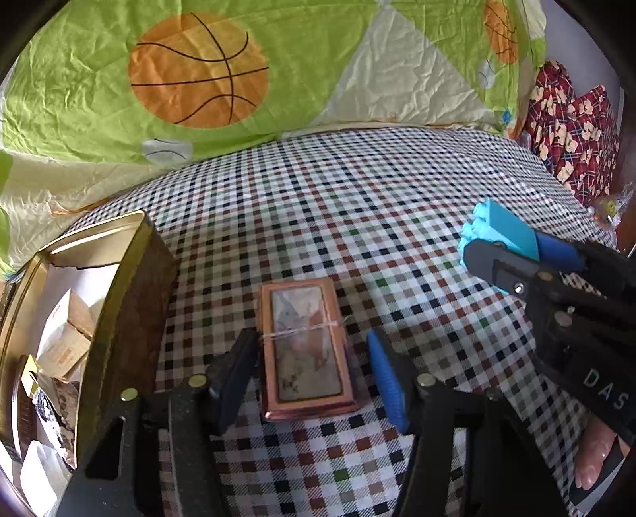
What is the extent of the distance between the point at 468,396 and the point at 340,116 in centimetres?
33.7

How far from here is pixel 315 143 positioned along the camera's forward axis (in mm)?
288

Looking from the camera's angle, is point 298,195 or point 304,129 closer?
point 298,195

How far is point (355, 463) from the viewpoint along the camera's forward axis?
3.34 inches

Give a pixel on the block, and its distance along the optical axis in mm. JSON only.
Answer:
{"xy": [501, 230], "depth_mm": 90}

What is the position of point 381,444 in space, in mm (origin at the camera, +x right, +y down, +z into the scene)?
(33, 81, 90)

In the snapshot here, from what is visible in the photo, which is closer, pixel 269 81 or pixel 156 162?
pixel 269 81

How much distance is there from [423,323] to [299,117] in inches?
10.92

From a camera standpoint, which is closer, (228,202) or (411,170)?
(228,202)

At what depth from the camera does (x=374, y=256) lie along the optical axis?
0.163 m

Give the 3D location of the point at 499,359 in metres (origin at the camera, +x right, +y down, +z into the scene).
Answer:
(0.114, 0.052, 0.106)

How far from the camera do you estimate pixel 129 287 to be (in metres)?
0.105

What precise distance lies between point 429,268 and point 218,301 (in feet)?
0.464

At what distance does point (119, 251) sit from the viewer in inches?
6.24

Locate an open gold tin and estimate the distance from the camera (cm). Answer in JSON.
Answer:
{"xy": [119, 278], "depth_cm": 9.8}

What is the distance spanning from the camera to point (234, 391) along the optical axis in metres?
0.079

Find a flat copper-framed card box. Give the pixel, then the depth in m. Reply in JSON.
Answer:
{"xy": [306, 350], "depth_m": 0.107}

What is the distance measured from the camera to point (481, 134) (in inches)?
12.56

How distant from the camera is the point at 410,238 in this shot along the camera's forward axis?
0.564 ft

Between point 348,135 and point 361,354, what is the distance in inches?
11.77
